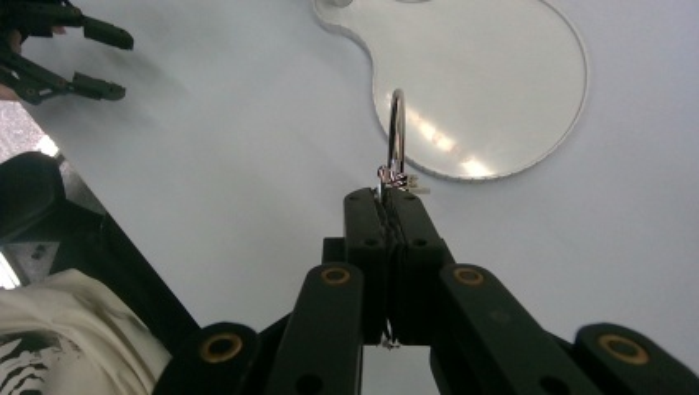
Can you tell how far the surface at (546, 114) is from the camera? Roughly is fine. The surface at (546, 114) sits about 28 centimeters away.
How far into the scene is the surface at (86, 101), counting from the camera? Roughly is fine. 40 centimeters, roughly.
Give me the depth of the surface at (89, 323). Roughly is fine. About 40 centimeters.
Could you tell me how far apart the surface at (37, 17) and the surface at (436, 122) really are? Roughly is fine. approx 35 centimeters
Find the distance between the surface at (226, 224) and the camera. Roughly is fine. That's 34 centimeters.
